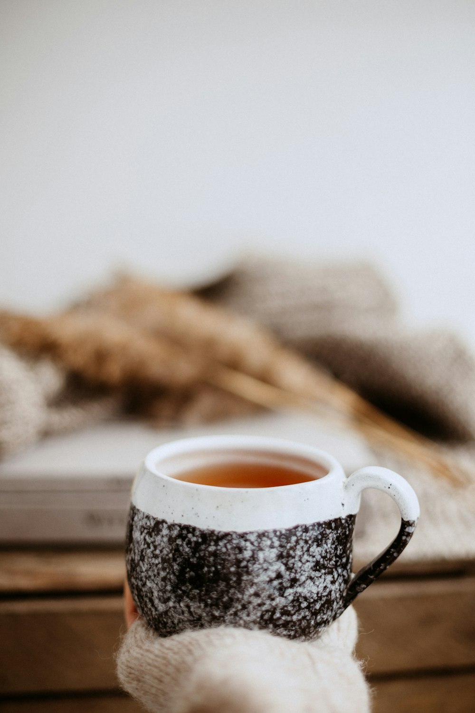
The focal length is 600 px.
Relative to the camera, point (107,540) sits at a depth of 37 centimeters.
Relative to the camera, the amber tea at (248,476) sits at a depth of 29 centimeters.
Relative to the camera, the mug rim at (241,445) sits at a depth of 29 centimeters.
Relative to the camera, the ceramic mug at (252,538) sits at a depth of 22 centimeters.
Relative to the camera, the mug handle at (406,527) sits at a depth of 24 centimeters.
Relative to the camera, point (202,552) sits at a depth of 23 centimeters.
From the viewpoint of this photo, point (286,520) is 23 centimeters away.
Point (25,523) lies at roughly 37 centimeters from the camera.
